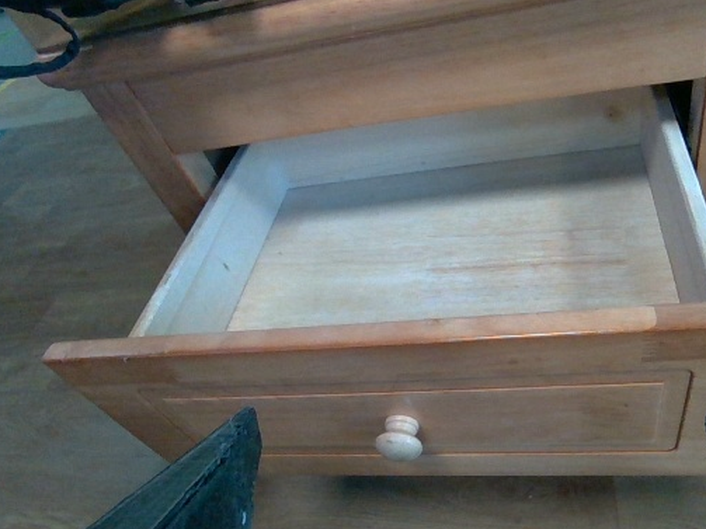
the round knob at (399, 444) depth estimate: 28.9 centimetres
the round knob at (399, 444) breadth: 2.1 centimetres
